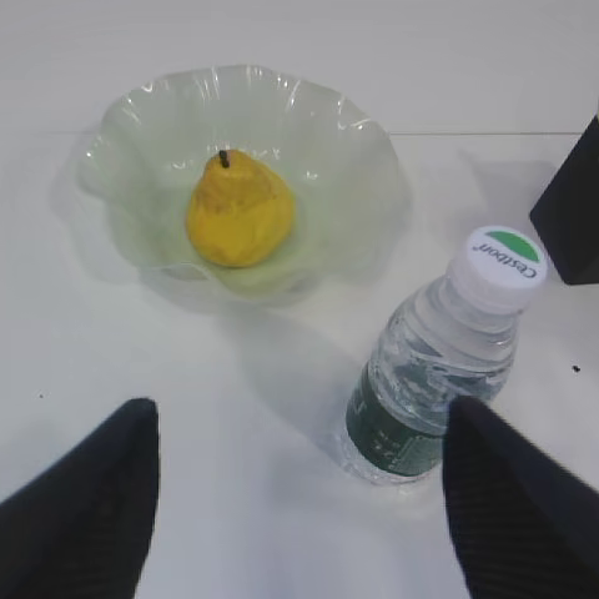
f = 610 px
[request] How far left or right, up or down, and forward or back must the fingertips move to reach the pale green plate seen at x=161, y=131?
[reply] left: 10.0 cm, up: 1.5 cm and forward: 35.9 cm
[request] Could you estimate how far the yellow pear seen at x=242, y=211 is from the fingertips of the gripper?
[reply] 27.2 cm
